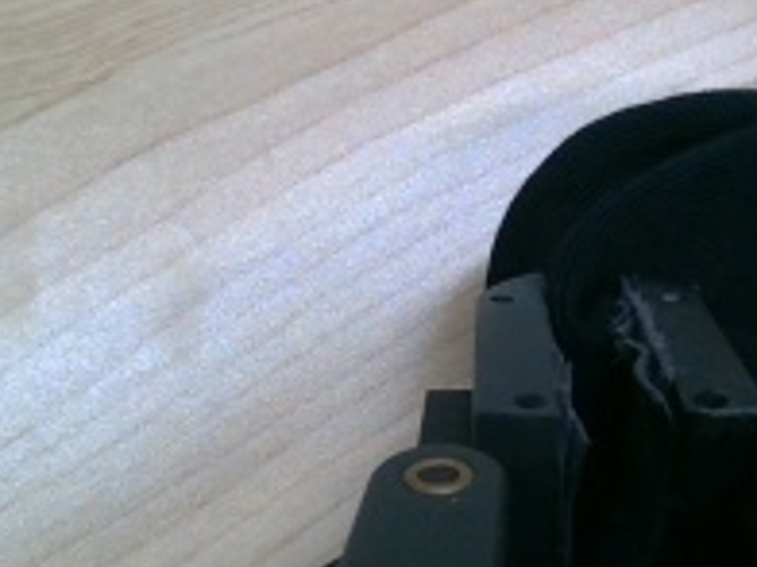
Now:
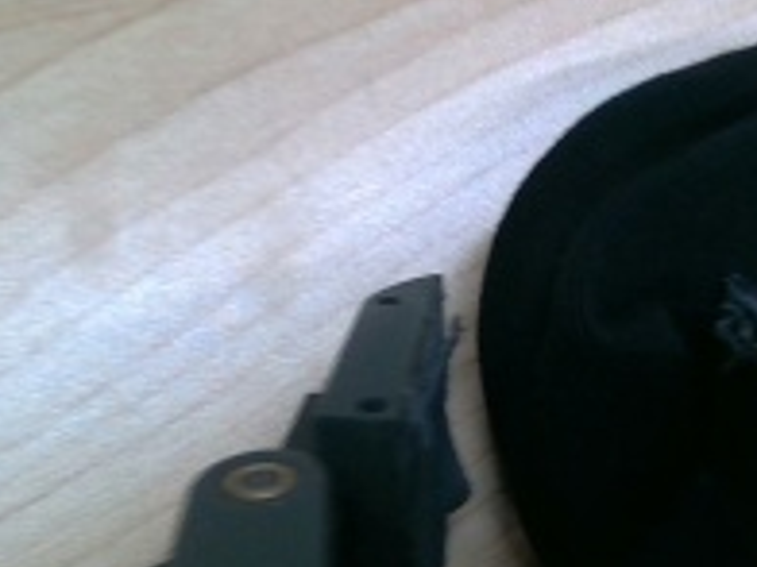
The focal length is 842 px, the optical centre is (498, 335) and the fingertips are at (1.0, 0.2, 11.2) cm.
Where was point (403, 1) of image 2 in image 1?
[297, 77]
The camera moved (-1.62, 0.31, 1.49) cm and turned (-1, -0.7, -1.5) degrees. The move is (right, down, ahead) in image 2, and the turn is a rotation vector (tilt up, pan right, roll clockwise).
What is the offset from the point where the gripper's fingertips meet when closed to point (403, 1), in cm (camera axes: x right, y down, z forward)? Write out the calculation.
In image 1: (297, 77)
Lens distortion: small
Without the rotation = (297, 77) rotated by (1, 0.7, 1.5) degrees = (314, 57)
Parallax in x = 314 - 403 = -89 px
Pixels from centre = 314 - 498 = -184 px
Depth = (focal length * move right - pixels from centre * move ahead) / parallax = (842 * (-1.62) - (-184) * 1.49) / (-89) = (-1364.04 - (-274.16)) / (-89) = -1089.88 / (-89) = 12.2 cm
Right of the camera = (x - centre x) * depth / focal length = (403 - 498) * 12.2 / 842 = -1.4 cm
Down from the camera = (y - centre y) * depth / focal length = (1 - 335) * 12.2 / 842 = -4.8 cm
Offset = (right, down, depth) - fingertips = (-1.4, -4.8, 12.2) - (1.0, 0.2, 11.2) = (-2.4, -5.0, 1.0) cm
Would the fingertips close on that exact spot? no
